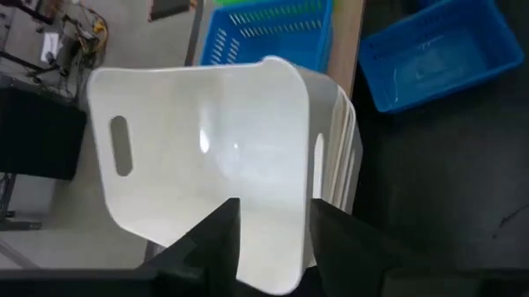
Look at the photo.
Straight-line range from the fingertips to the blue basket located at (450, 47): 18 in.
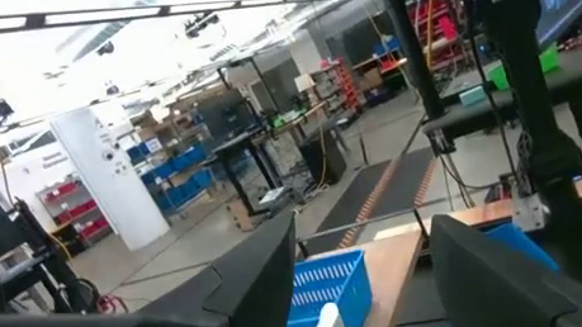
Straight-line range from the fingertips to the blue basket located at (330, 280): 16 in.
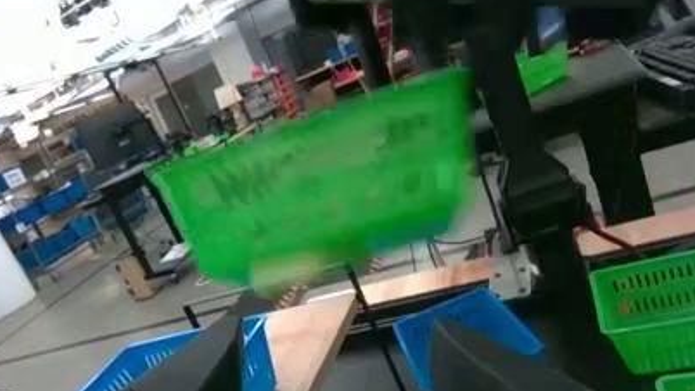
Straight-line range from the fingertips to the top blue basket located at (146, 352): 16 in.
